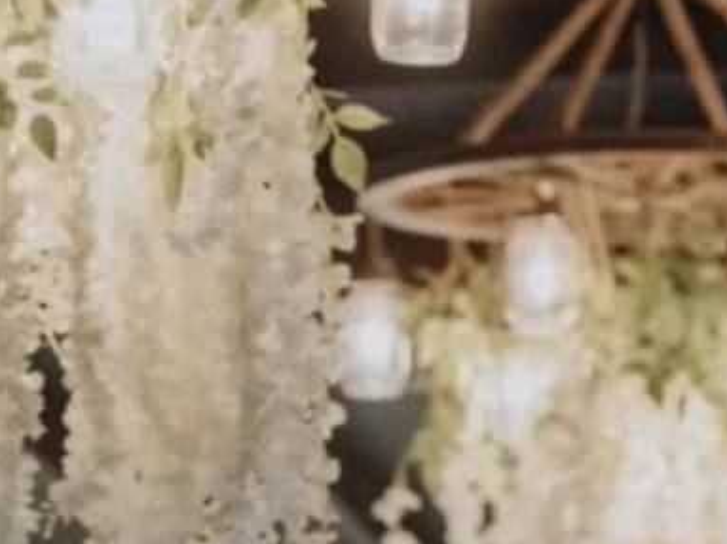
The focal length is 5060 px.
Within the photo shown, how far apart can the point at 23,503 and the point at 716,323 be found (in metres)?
3.89

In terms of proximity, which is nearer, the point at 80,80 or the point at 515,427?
the point at 80,80

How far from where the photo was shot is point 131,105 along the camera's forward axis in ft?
17.5

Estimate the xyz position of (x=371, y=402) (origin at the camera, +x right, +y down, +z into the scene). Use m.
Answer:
(0.02, 0.34, 13.32)

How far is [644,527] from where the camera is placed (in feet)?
31.0

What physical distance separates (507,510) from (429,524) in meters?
4.45

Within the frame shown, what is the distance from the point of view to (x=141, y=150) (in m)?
5.33

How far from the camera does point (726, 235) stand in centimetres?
924

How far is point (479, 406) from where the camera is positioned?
9512mm

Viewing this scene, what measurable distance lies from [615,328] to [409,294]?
1.70 ft

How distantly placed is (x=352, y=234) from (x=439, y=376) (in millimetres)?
3887

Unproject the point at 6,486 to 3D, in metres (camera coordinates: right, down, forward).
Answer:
(-0.38, 0.23, 5.45)

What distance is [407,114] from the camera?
11.6 m

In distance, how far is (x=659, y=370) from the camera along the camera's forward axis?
366 inches

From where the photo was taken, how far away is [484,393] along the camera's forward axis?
949cm

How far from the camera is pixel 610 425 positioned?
30.6ft

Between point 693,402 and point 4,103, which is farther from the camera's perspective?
point 693,402

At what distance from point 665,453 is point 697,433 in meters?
0.08

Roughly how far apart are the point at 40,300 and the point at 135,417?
195mm

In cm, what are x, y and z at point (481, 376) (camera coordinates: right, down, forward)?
(22, 20, 950)
